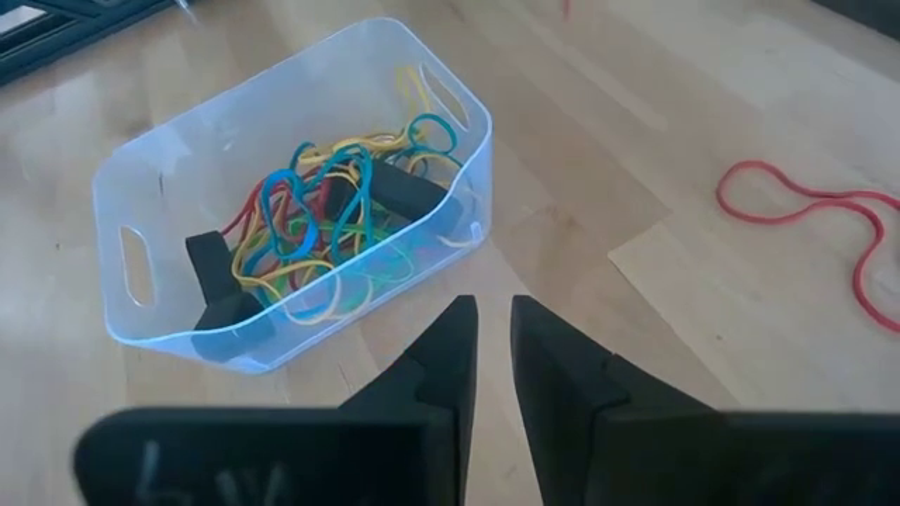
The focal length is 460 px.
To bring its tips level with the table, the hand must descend 13 cm.
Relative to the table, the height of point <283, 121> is 5 cm.
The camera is 23 cm above the table.
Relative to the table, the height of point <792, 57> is 0 cm.
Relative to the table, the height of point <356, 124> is 2 cm.
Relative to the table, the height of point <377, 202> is 4 cm.
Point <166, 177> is 6 cm above the table.
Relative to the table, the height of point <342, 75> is 6 cm.
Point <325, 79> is 6 cm above the table.
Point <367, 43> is 7 cm above the table.
